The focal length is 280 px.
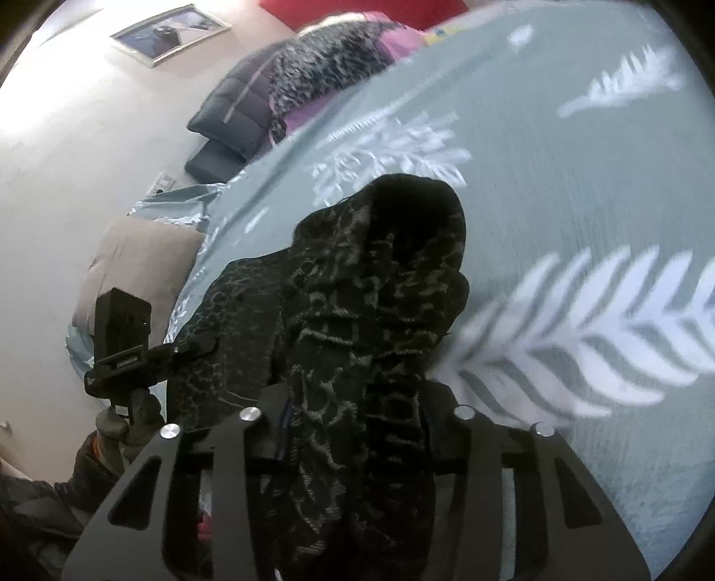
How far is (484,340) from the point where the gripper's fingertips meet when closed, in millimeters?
72

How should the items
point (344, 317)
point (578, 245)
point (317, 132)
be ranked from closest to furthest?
point (344, 317)
point (578, 245)
point (317, 132)

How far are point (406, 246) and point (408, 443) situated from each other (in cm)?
6.9

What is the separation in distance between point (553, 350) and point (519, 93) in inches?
11.09

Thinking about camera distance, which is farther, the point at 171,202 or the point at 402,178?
the point at 171,202

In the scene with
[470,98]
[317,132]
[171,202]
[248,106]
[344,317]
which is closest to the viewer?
[344,317]

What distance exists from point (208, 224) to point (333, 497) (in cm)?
97.2

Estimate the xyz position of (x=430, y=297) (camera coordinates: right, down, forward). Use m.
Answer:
(0.027, 0.002, 0.095)

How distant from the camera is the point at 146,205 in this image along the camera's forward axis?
0.829 metres

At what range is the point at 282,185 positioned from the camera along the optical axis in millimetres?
543

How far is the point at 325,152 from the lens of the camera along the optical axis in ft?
1.562

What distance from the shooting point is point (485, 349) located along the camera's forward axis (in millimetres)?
136

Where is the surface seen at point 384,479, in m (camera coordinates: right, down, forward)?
(0.009, 0.060, 0.073)

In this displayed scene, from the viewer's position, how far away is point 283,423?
77mm

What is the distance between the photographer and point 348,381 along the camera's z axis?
77mm

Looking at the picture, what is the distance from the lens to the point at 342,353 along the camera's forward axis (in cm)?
8.1

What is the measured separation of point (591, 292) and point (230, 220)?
2.341 ft

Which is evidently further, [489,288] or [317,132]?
[317,132]

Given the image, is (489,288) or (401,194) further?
(489,288)

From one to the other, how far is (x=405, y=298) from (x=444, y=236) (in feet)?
0.100

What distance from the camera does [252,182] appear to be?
26.86 inches

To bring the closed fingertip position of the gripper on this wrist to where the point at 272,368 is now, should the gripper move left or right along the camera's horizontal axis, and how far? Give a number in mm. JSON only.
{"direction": "left", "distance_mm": 54}

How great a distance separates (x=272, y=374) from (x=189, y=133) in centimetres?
165.2

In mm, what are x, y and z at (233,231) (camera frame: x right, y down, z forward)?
(-290, -148, 606)

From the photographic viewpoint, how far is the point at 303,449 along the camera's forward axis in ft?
0.235

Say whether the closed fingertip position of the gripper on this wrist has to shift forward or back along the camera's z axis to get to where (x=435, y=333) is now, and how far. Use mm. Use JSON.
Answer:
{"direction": "back", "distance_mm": 33}

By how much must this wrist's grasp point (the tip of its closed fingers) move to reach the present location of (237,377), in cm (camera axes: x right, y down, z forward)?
(-8.2, 2.2, 4.3)
